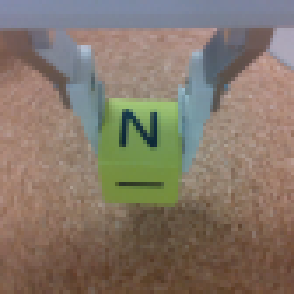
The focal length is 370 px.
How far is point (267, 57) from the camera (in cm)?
29.5
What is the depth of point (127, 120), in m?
0.167
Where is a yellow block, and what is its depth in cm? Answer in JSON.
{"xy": [141, 152], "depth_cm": 15.9}
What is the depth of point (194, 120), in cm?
15.6
